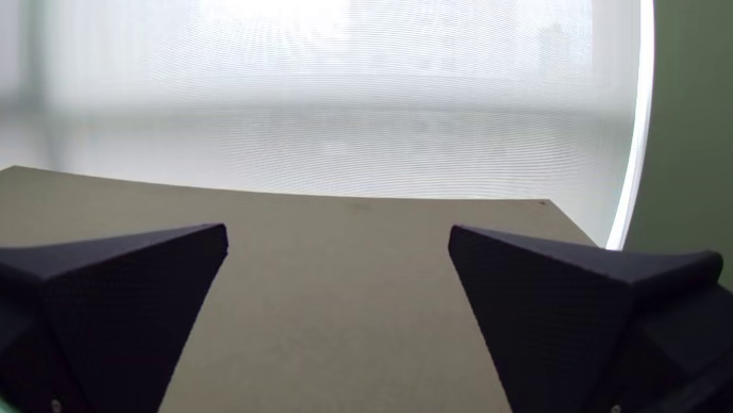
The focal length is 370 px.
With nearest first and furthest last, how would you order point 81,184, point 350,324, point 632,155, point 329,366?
point 329,366
point 350,324
point 81,184
point 632,155

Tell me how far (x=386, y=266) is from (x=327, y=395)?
0.592ft

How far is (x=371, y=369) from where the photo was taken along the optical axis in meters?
0.250

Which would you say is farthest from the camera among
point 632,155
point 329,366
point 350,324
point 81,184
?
point 632,155

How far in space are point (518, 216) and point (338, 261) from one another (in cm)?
27.0

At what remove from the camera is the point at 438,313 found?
1.023 ft

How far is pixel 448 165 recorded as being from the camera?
64.6cm

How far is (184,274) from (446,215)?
1.489ft

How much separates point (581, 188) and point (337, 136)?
50.5 centimetres

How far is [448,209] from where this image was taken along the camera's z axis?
1.745ft

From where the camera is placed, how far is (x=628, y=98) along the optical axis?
1.917 feet

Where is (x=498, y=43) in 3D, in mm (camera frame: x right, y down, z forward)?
(234, -272, 558)

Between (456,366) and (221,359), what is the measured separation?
0.173 meters

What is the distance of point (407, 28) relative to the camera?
0.553 meters

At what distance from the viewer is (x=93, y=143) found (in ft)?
2.132

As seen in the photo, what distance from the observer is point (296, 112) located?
24.18 inches

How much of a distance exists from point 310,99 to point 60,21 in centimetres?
64.7

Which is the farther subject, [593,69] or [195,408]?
[593,69]

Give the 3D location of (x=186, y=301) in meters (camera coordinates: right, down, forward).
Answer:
(-0.044, 0.025, 0.082)

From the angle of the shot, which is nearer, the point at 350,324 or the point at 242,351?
the point at 242,351

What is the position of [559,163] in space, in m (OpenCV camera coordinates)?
(0.377, -0.069, 0.641)

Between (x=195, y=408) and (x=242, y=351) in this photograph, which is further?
(x=242, y=351)

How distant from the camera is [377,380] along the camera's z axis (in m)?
0.240
